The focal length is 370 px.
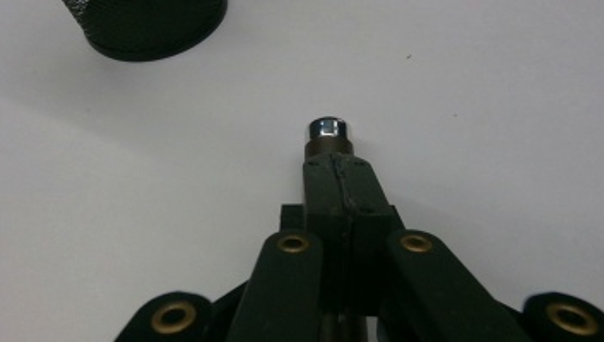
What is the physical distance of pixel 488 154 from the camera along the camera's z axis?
15.1cm

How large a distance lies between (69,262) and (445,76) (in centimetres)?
17.7

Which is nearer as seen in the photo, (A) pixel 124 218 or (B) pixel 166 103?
(A) pixel 124 218

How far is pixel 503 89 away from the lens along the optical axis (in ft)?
0.550

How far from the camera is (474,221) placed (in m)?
0.136

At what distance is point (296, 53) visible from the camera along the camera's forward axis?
188 millimetres

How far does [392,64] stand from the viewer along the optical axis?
0.180m

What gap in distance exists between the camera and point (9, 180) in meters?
0.158

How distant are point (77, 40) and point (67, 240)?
0.403ft

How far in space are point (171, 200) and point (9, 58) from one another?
140 mm

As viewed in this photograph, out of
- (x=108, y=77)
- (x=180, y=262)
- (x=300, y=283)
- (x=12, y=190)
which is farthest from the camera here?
(x=108, y=77)

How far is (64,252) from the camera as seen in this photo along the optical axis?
0.460 ft

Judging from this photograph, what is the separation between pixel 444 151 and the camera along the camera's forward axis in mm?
153

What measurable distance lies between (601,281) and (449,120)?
0.078 meters

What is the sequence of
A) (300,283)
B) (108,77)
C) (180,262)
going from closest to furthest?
(300,283) → (180,262) → (108,77)

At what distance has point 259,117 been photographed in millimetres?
168

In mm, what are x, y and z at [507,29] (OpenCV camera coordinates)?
(105, -73, 188)

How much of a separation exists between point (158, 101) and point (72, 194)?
5.5 centimetres

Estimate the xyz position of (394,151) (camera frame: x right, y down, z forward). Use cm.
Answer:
(3.8, -0.8, 15.4)

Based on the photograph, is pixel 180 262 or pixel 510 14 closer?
pixel 180 262

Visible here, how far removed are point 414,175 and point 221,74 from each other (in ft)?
0.343

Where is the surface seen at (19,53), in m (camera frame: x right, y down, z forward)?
(-0.155, -0.064, 0.201)
